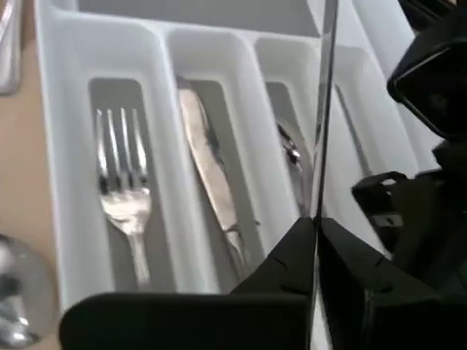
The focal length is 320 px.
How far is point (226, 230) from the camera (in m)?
0.20
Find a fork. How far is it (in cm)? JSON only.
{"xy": [124, 179], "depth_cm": 18.7}
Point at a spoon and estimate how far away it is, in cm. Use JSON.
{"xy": [9, 296], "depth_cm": 15.1}
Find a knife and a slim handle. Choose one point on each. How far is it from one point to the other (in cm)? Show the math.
Knife: at (199, 134), depth ≈ 22.1 cm
Slim handle: at (136, 244), depth ≈ 17.7 cm
Difference in the image plane ≈ 7.3 cm
Depth difference = 22.1 - 17.7 = 4.4 cm
Straight-line distance = √(difference in the image plane² + depth difference²) = √(7.3² + 4.4²) = 8.5 cm
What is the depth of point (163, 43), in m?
0.19
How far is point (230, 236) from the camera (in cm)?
20.3
